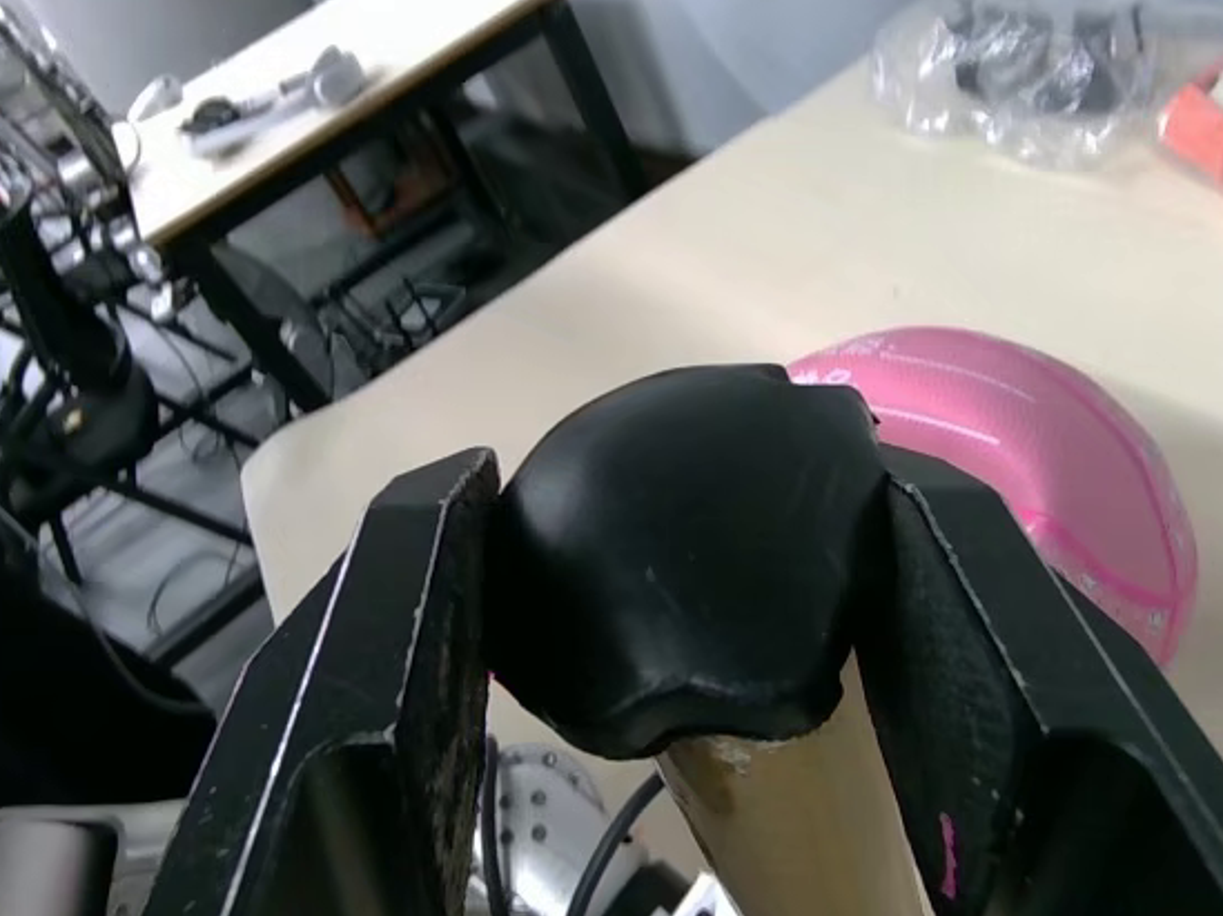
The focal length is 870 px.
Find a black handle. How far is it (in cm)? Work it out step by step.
Location: (680, 553)
Opposite edges: (486, 562), (883, 562)
Size in pixels = 883 − 486 = 397 px
Physical size ≈ 3.8 cm
Distance from the camera = focal length × physical size / size in pixels = 870 × 3.8 / 397 = 8.3 cm
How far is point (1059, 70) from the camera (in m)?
0.583
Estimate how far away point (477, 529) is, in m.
0.086
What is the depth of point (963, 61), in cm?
64.1
